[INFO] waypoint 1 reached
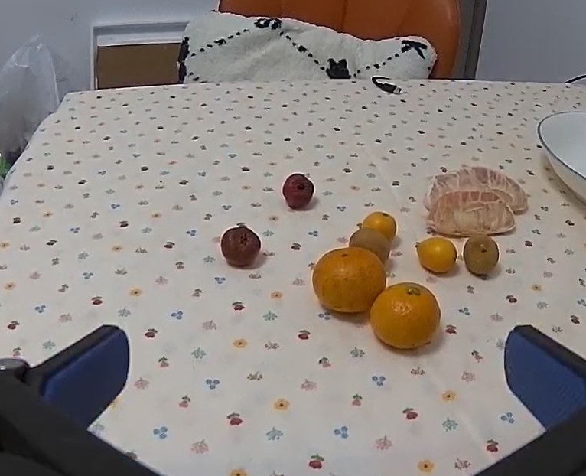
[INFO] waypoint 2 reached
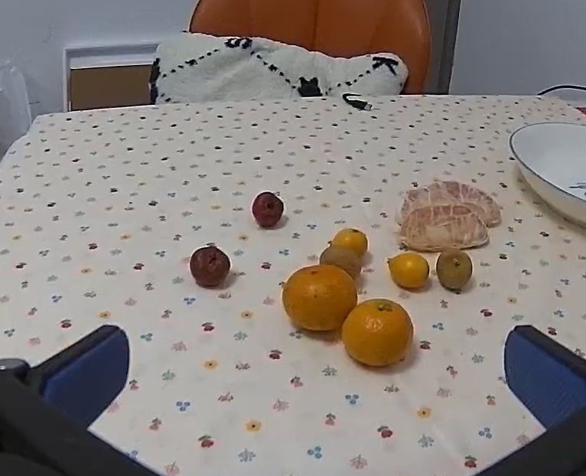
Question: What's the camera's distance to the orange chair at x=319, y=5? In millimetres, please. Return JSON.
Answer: {"value_mm": 1100}

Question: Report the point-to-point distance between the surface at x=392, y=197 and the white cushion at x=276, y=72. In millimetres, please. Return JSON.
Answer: {"value_mm": 602}

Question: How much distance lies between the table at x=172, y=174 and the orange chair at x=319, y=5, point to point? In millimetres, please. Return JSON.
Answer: {"value_mm": 740}

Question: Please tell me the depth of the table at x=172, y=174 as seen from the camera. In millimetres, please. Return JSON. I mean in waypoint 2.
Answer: {"value_mm": 510}

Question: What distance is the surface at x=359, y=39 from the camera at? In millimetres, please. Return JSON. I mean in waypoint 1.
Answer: {"value_mm": 1029}

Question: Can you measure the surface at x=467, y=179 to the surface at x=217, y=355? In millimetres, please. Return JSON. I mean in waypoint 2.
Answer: {"value_mm": 318}

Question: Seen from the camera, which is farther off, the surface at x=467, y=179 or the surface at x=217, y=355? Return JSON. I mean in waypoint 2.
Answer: {"value": "surface at x=467, y=179"}

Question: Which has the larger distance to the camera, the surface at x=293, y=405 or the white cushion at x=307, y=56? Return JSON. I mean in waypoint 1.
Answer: {"value": "white cushion at x=307, y=56"}

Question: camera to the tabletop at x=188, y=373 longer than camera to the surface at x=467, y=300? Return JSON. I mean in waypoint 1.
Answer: {"value": false}

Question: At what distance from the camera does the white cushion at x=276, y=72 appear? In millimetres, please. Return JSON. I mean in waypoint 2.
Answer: {"value_mm": 1013}

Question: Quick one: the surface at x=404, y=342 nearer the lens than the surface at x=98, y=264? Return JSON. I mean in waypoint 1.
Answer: {"value": true}

